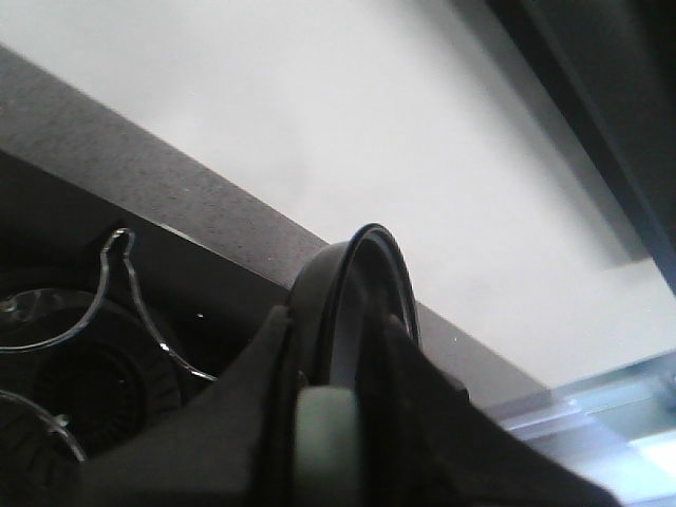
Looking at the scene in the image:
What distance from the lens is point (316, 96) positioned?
46.6 cm

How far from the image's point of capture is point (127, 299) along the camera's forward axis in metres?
0.331

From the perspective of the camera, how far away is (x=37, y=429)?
0.860ft

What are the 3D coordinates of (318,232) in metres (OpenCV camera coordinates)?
(-0.025, 0.003, 0.631)

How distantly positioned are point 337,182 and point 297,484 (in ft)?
1.590

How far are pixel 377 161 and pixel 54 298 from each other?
1.080 feet

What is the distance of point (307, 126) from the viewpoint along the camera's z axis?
1.620 feet

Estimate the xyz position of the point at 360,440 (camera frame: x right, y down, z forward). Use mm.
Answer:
(4, 37, 90)

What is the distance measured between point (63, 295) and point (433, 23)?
333 mm

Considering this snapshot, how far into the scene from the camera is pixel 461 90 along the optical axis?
472mm

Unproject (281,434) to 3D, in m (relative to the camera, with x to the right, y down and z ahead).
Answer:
(-0.009, 0.031, 0.079)

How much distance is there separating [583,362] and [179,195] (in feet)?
2.816

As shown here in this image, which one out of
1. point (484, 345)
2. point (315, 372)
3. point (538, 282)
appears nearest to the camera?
point (315, 372)

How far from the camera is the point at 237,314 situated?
18.32 inches

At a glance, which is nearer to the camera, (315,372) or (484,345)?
(315,372)

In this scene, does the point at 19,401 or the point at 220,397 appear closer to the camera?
the point at 220,397

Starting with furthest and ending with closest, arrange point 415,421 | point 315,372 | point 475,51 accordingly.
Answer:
point 475,51 → point 315,372 → point 415,421

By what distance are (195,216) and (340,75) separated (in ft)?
0.617

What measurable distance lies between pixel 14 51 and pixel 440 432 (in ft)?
1.528

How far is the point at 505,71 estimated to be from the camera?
1.512 feet

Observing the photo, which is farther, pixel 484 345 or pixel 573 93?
pixel 484 345

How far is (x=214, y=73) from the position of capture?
1.444 feet

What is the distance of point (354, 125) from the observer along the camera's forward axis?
496 millimetres
